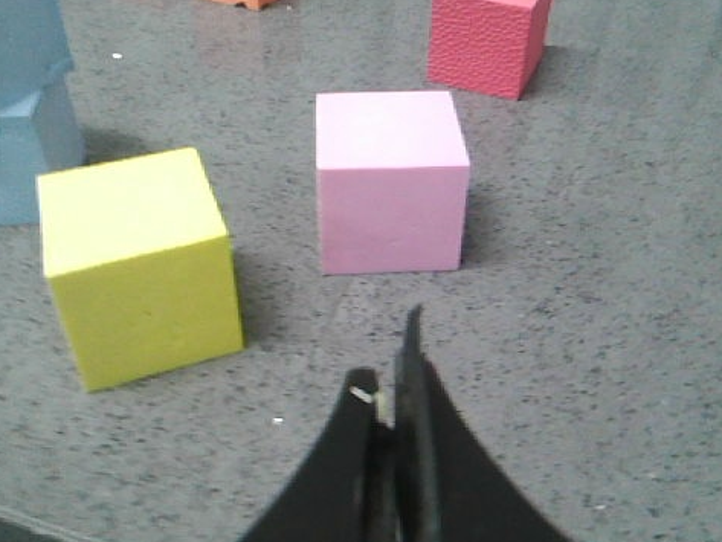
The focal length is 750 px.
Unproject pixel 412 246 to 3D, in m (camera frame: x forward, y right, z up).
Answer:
(0.329, 0.023, 0.011)

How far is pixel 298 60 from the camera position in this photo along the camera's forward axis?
1.600 feet

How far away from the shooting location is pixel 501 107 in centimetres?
44.6

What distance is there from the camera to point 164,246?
261 mm

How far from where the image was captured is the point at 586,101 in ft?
1.489

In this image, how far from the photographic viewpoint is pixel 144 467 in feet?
0.882

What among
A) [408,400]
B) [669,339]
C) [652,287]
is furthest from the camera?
[652,287]

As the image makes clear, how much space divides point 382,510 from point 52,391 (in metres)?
0.239

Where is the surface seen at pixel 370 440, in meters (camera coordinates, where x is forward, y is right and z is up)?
(0.091, 0.001, -0.020)

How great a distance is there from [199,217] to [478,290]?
12.9 centimetres

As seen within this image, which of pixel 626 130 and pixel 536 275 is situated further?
pixel 626 130

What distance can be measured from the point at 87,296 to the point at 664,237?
260 millimetres

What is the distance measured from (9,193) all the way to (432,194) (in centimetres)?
19.7

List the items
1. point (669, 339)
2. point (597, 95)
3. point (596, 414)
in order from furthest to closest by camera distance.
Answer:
point (597, 95)
point (669, 339)
point (596, 414)

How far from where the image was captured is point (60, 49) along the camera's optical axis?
0.342 metres

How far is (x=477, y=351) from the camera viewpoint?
1.006ft

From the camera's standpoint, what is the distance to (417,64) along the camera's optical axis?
1.594ft

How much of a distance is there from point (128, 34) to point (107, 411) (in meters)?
0.319

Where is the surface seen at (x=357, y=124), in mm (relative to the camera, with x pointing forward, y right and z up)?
(321, -1, 63)

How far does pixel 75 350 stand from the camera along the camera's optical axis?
0.904ft

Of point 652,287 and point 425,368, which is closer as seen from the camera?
point 425,368

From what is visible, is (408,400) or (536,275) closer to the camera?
(408,400)

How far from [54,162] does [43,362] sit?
10.4 cm
